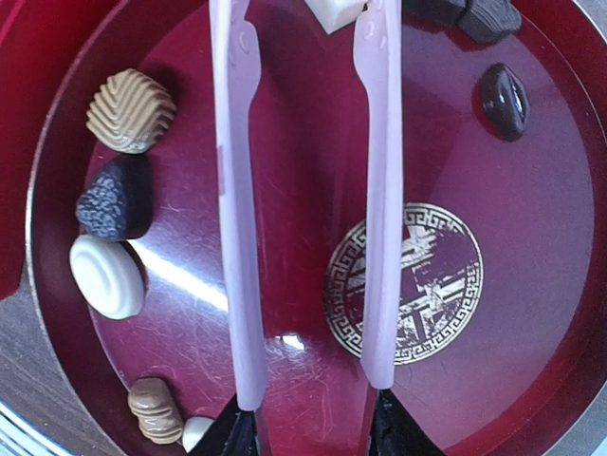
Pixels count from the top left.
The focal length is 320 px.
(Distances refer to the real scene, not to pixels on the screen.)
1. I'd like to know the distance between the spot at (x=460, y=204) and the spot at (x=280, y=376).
The vector from the spot at (x=460, y=204) to the spot at (x=280, y=376) has a length of 10.4 centimeters.
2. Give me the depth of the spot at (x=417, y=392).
Seen from the camera, the spot at (x=417, y=392) lies at a depth of 13.4 centimeters.
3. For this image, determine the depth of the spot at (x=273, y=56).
Along the camera's viewing axis, the spot at (x=273, y=56) is 10.7 centimeters out.
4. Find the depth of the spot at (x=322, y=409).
The spot at (x=322, y=409) sits 13.3 centimeters from the camera.
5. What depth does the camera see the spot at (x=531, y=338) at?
Looking through the camera, the spot at (x=531, y=338) is about 13.4 centimeters away.
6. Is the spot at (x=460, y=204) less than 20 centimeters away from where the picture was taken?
yes
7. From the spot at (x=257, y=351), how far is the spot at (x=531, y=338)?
From the spot at (x=257, y=351) to the spot at (x=531, y=338) it is 14.5 centimeters.
